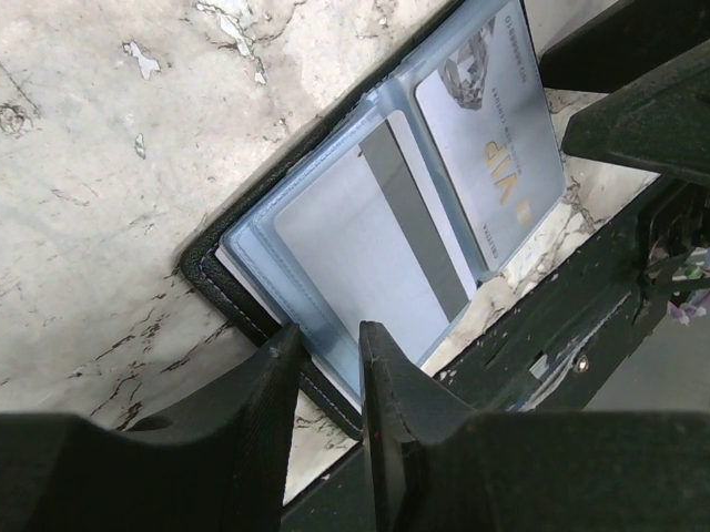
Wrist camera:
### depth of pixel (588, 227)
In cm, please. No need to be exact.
about 27cm

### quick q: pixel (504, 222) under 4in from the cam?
nope

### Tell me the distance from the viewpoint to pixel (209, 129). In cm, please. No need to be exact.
about 12cm

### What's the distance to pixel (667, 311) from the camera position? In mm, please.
about 386mm

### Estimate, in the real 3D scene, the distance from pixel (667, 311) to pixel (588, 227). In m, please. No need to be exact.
about 0.18m

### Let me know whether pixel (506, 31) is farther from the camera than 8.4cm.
yep

